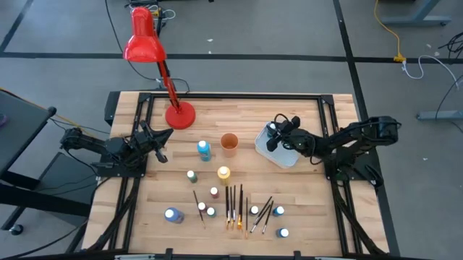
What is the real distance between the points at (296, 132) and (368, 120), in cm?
23.8
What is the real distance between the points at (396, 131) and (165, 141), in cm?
76.2
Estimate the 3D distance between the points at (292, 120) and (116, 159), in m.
0.717
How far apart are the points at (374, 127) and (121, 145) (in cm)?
81.4
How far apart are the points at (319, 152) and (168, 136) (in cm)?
57.2
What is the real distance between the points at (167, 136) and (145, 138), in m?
0.093
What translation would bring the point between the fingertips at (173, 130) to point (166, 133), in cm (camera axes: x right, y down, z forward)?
-2.5, 1.1, 0.2
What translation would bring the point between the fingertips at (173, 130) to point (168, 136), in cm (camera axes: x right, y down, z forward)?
-1.7, 2.2, -0.9
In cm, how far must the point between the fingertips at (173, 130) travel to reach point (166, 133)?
3.1
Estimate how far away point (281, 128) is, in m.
0.913
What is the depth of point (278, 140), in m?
0.971
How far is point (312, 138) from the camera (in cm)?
89.0
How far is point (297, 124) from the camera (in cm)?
99.7
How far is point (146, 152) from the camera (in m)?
0.850
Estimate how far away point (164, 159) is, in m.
0.826
